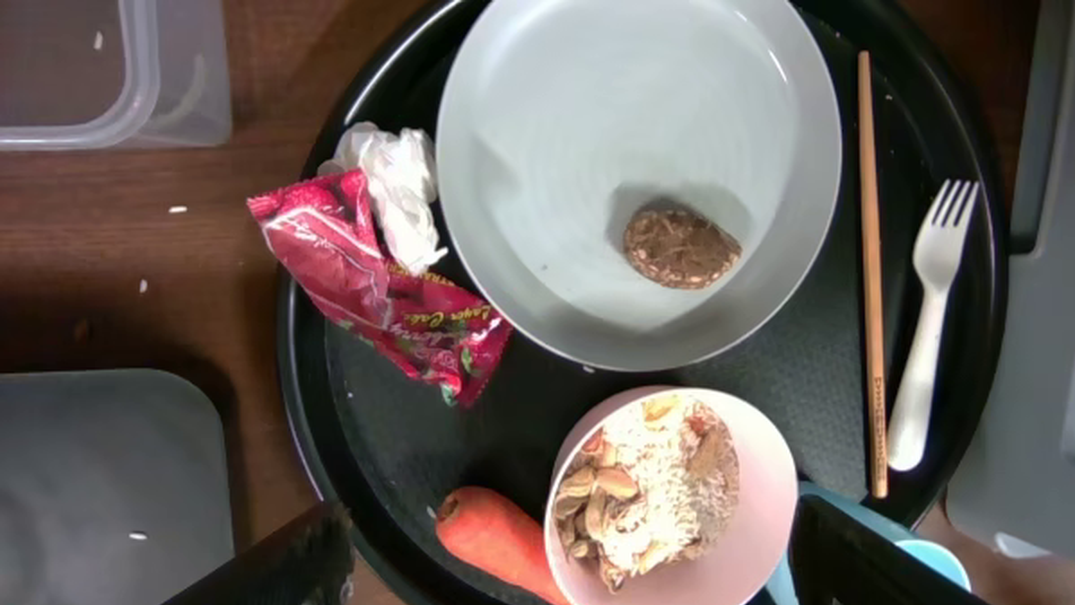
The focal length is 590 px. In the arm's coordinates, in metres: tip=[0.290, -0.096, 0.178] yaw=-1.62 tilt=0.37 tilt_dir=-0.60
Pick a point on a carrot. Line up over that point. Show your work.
Carrot: at (489, 532)
Where the gripper would land: (497, 340)
Error right in the picture: about -0.006 m
Error up in the picture: about -0.082 m
Picture right, in the arm's axes = (cos(yaw), sin(yaw)) = (cos(-1.62), sin(-1.62)) = (-0.049, -0.999)
Picture up, in the arm's axes = (-sin(yaw), cos(yaw)) = (0.999, -0.049)
Move = error right * picture right + error up * picture up = -0.006 * (-0.049, -0.999) + (-0.082) * (0.999, -0.049) = (-0.082, 0.010) m
Target = tip + move = (0.290, -0.096) + (-0.082, 0.010) = (0.208, -0.086) m
Distance to move = sqrt((-0.082)^2 + 0.010^2) = 0.083 m
Lined up before moving (within 0.02 m)? 0.083 >= 0.02, so no
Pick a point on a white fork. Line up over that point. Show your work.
White fork: at (939, 245)
Where the gripper would land: (497, 340)
Error right in the picture: about 0.235 m
Error up in the picture: about 0.045 m
Picture right, in the arm's axes = (cos(yaw), sin(yaw)) = (cos(-1.62), sin(-1.62)) = (-0.049, -0.999)
Picture up, in the arm's axes = (-sin(yaw), cos(yaw)) = (0.999, -0.049)
Move = error right * picture right + error up * picture up = 0.235 * (-0.049, -0.999) + 0.045 * (0.999, -0.049) = (0.033, -0.237) m
Target = tip + move = (0.290, -0.096) + (0.033, -0.237) = (0.323, -0.333) m
Distance to move = sqrt(0.033^2 + (-0.237)^2) = 0.239 m
Lined up before moving (within 0.02 m)? 0.239 >= 0.02, so no
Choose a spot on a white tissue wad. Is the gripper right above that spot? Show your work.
White tissue wad: at (392, 158)
Where the gripper would land: (497, 340)
Error right in the picture: about -0.042 m
Error up in the picture: about 0.076 m
Picture right, in the arm's axes = (cos(yaw), sin(yaw)) = (cos(-1.62), sin(-1.62)) = (-0.049, -0.999)
Picture up, in the arm's axes = (-sin(yaw), cos(yaw)) = (0.999, -0.049)
Move = error right * picture right + error up * picture up = -0.042 * (-0.049, -0.999) + 0.076 * (0.999, -0.049) = (0.078, 0.038) m
Target = tip + move = (0.290, -0.096) + (0.078, 0.038) = (0.368, -0.058) m
Distance to move = sqrt(0.078^2 + 0.038^2) = 0.087 m
Lined up (within 0.02 m)? 0.087 >= 0.02, so no
